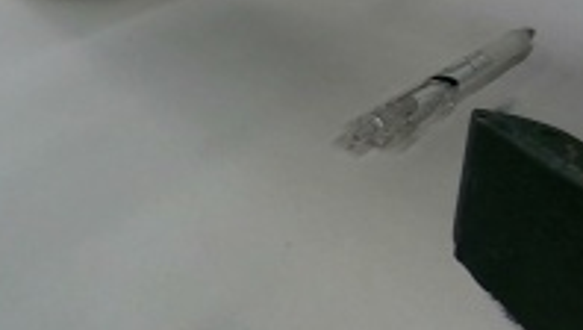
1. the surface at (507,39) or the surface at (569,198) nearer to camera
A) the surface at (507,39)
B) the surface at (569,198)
B
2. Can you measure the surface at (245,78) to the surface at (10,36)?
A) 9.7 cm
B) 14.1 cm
A
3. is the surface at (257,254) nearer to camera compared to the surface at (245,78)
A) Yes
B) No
A
